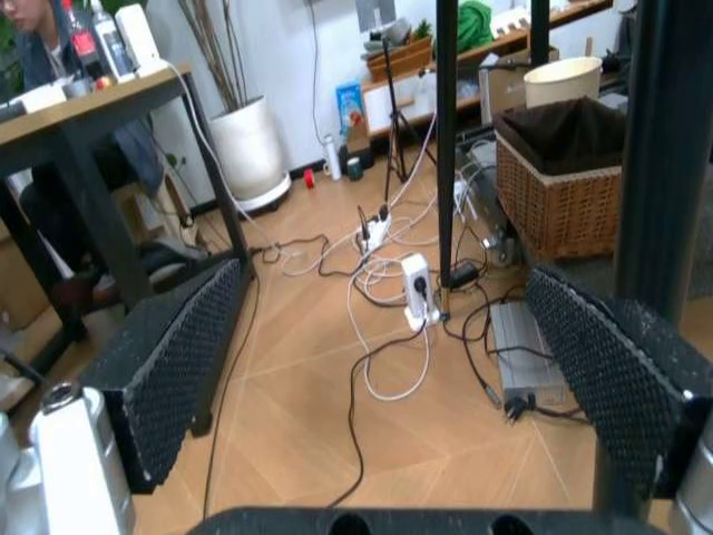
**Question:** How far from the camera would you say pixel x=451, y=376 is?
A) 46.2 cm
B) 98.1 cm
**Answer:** B)

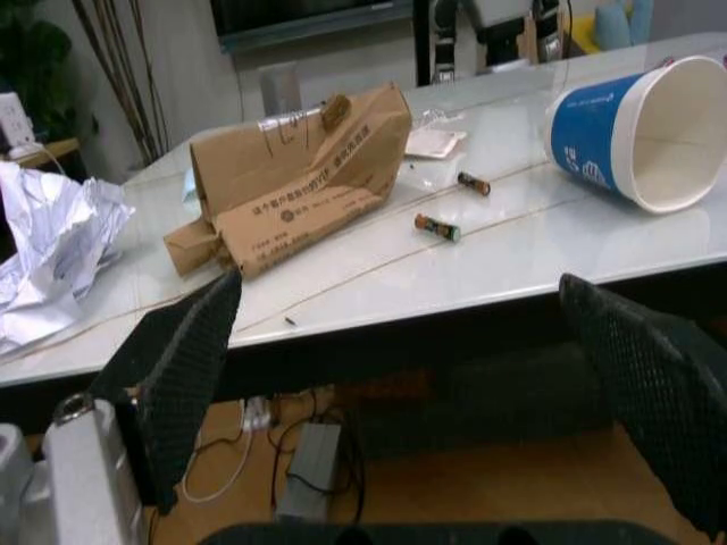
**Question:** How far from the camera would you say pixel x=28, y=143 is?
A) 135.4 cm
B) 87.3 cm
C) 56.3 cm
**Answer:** A)

